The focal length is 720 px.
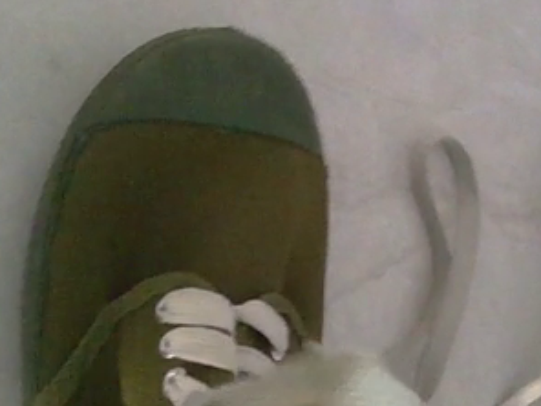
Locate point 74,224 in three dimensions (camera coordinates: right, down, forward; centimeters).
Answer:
(-5.6, 0.6, 21.3)

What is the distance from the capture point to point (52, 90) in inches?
9.87

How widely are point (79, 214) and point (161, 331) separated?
0.042 metres

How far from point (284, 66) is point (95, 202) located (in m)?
0.084

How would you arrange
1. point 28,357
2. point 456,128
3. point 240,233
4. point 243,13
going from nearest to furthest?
point 28,357
point 240,233
point 243,13
point 456,128

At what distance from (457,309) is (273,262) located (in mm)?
142

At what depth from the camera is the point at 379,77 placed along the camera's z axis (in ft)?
1.083

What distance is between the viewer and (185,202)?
225mm

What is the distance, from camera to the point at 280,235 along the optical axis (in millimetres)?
237

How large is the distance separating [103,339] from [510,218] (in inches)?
9.27

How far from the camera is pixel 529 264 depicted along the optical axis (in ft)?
1.210

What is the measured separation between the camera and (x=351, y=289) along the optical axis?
1.001 feet

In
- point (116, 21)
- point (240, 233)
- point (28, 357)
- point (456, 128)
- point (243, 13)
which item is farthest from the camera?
point (456, 128)

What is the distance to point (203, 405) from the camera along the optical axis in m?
0.186

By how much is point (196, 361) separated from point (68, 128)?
0.085m

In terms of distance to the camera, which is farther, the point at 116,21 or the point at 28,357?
the point at 116,21

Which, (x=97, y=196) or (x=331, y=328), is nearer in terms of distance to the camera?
(x=97, y=196)

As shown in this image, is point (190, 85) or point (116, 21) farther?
point (116, 21)

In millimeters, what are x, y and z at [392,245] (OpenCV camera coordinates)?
(55, 20, 321)

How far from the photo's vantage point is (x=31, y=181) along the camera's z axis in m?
0.242

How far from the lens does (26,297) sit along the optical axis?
0.696 ft

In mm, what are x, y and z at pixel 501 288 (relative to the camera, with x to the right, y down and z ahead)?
(118, 43, 356)

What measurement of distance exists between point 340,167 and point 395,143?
3.5 centimetres
